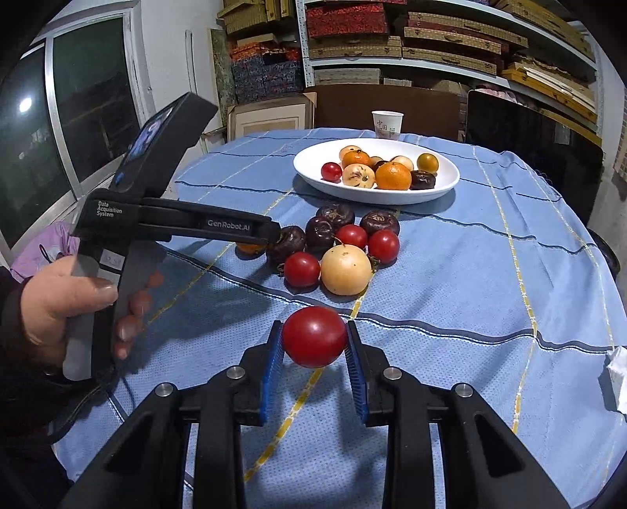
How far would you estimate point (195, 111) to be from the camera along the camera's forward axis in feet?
0.39

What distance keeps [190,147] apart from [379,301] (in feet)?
0.58

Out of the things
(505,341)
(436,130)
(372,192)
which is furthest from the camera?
(436,130)

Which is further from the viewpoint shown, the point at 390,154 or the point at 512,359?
the point at 390,154

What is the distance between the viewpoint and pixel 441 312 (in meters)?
0.17

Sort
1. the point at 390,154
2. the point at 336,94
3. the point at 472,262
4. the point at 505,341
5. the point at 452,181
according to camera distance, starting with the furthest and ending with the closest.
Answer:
the point at 336,94 > the point at 390,154 > the point at 452,181 > the point at 472,262 > the point at 505,341

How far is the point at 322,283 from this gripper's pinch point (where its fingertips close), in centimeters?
7.7

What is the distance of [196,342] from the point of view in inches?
6.57

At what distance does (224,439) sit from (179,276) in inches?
8.71

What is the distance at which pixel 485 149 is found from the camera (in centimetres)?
49.6

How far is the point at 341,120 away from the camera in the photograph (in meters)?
1.19

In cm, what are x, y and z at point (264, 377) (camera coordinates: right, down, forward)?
(-1.7, 3.6, 7.2)

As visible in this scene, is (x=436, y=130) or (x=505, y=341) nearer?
(x=505, y=341)

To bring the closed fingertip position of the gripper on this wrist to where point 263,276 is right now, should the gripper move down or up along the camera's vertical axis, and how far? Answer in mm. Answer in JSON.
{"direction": "up", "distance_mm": 28}

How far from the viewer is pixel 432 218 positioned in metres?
0.26

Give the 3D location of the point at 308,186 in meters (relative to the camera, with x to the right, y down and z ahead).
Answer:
(-0.010, -0.118, 0.342)

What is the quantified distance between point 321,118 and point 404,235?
1290 mm

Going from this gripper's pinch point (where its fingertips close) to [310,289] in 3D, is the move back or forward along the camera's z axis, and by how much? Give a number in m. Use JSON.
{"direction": "forward", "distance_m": 0.070}

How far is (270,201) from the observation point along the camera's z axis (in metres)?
0.32

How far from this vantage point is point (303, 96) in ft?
3.82

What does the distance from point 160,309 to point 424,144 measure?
62.1 cm

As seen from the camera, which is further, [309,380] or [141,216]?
[309,380]

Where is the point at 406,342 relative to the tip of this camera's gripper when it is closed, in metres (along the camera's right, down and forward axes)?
(0.063, 0.016, 0.026)

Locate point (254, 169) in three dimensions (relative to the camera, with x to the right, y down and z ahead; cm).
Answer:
(-11.7, -18.9, 43.3)

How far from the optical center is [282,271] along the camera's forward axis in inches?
8.41

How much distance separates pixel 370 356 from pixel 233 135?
173.7 centimetres

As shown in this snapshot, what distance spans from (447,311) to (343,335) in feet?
0.36
